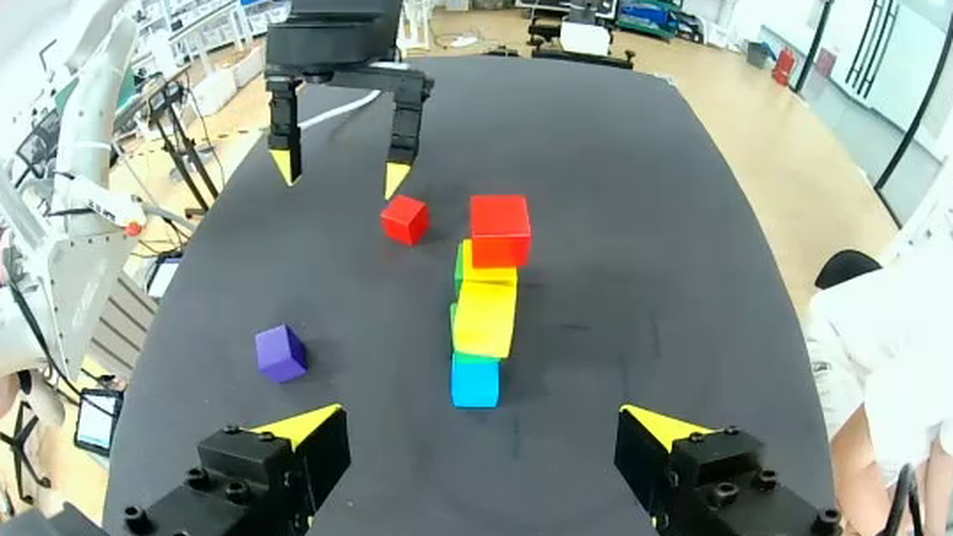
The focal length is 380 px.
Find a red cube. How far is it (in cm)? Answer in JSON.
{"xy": [503, 227], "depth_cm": 19.1}
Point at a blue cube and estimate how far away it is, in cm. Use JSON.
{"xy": [474, 382], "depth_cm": 23.4}
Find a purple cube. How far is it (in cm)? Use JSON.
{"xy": [282, 359], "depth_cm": 23.2}
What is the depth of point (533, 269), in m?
0.323
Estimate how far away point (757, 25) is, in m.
3.046
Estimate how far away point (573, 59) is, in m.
2.022
